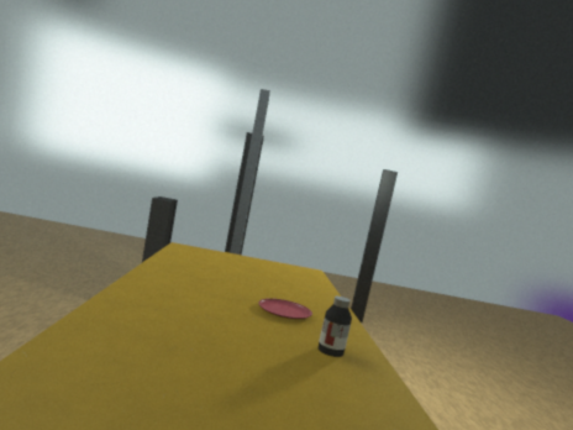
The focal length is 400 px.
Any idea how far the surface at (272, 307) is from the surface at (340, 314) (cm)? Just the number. 26.6
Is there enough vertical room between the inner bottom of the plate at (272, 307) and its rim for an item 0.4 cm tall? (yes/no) yes
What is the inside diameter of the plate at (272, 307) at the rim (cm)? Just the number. 12.8
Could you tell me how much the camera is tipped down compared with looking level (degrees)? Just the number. 4
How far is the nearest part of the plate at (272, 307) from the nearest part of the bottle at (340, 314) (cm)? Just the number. 12.0
